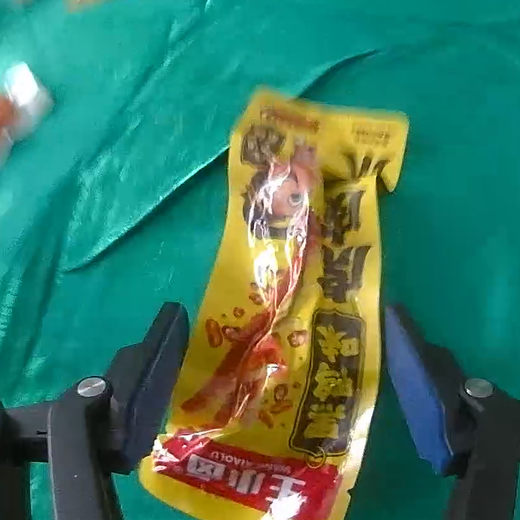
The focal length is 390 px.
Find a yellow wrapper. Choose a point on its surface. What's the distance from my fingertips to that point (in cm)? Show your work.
Where the fingertips would meet: at (283, 317), depth ≈ 12.9 cm
Yellow wrapper: at (258, 451), depth ≈ 8.8 cm
Ahead = object depth − fingertip depth = 8.8 − 12.9 = -4.1 cm
Right of the fingertips ≈ -0.7 cm
Down from the fingertips ≈ 2.6 cm
Distance = √(ahead² + right² + down²) = √((-4.1)² + (-0.7)² + 2.6²) = 4.9 cm
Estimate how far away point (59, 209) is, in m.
0.141
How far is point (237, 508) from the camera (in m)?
0.080
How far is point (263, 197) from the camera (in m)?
0.119
